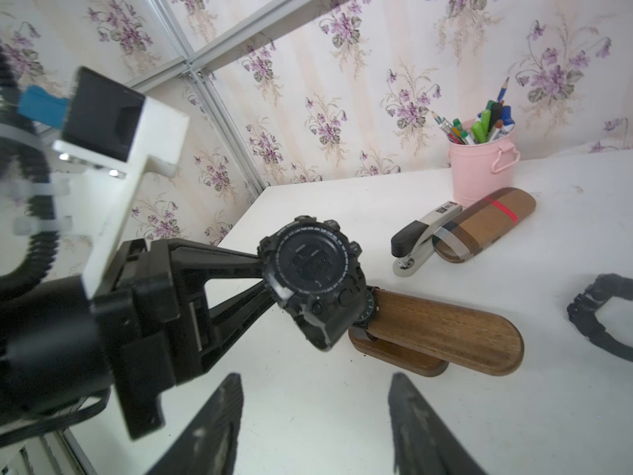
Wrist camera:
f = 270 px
- the chunky black digital watch @ (311, 267) lateral displacement from the fingertips (millimeters): left 1
- the chunky black digital watch @ (311, 267) along-axis offset from the fingertips (millimeters): 52
- the chunky black digital watch @ (311, 267) up/down offset (gripper frame) (millimeters): up 14
